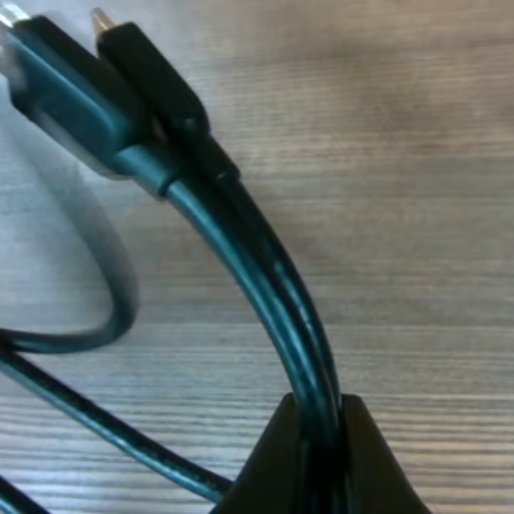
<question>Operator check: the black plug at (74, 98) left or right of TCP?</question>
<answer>left</answer>
